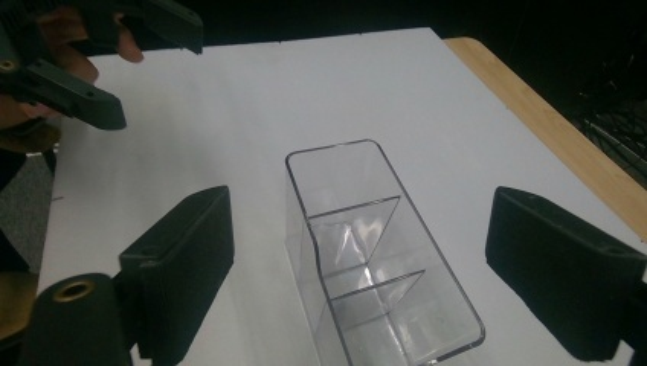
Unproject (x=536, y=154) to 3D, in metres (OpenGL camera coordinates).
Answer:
(0.244, 0.033, -0.376)

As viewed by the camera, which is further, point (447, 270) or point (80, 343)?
point (447, 270)

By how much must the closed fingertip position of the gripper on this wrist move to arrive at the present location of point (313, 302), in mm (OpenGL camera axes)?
(-15, -67, -98)

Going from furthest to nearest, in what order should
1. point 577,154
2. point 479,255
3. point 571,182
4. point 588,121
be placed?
point 588,121
point 577,154
point 571,182
point 479,255

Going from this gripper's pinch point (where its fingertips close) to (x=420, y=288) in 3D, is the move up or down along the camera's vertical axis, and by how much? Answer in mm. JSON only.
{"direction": "down", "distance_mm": 52}

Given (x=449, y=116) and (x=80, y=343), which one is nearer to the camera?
(x=80, y=343)

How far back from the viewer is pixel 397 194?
0.197m

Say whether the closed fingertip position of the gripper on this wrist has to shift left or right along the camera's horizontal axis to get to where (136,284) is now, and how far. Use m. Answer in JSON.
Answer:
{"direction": "left", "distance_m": 0.043}

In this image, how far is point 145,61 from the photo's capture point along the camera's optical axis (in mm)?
393

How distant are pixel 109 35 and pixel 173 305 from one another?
237 millimetres

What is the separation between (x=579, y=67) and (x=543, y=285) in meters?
1.661

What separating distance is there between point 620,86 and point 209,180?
1.999m

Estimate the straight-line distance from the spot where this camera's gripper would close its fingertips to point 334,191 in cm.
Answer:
11.6

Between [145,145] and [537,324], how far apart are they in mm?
375

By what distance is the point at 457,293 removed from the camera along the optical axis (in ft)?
0.525

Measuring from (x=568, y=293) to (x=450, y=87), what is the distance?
0.411m

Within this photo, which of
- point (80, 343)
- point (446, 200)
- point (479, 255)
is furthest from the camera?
point (446, 200)

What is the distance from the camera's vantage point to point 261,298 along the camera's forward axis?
0.245 m

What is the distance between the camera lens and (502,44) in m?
1.442

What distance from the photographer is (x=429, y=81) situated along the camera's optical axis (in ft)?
1.456

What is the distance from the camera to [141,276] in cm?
5.9

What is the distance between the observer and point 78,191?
10.98 inches

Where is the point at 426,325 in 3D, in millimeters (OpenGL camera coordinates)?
(61, -83, -192)

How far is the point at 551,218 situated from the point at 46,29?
0.997 ft

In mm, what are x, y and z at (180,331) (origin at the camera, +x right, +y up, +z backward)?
(-29, -30, -66)

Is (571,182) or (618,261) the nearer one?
(618,261)

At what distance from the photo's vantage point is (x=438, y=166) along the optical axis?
35.0cm
